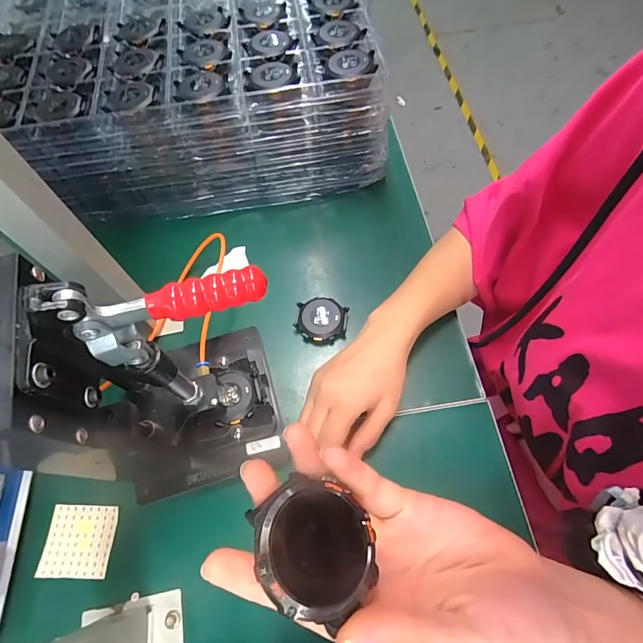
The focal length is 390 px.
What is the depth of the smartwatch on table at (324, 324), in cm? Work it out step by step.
Endpoints: (293, 324), (346, 324)
Physical span ~ 5.6 cm
Span in the image = 346 - 293 = 53 px
Distance from the camera = focal length * physical span / span in the image = 390 * 5.6 / 53 = 41.2 cm
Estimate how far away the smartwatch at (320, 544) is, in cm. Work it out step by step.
Endpoints: (330, 480), (331, 637)
Physical span ~ 6.2 cm
Span in the image = sqrt((331 - 330)**2 + (637 - 480)**2) = 157 px
Distance from the camera = focal length * physical span / span in the image = 390 * 6.2 / 157 = 15.4 cm
